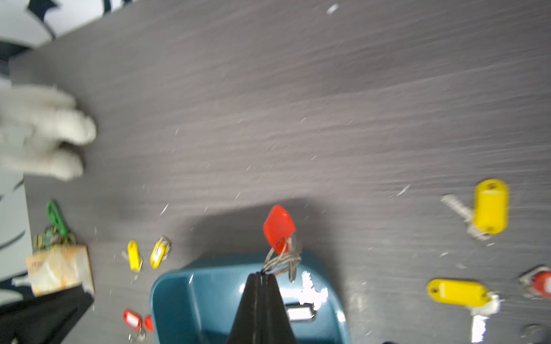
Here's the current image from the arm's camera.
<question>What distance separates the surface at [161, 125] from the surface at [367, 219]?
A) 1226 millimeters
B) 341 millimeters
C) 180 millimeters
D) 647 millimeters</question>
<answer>B</answer>
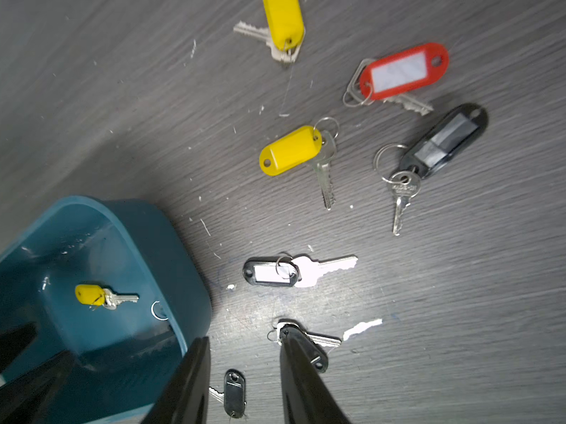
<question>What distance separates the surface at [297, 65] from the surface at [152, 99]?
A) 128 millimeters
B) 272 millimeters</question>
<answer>A</answer>
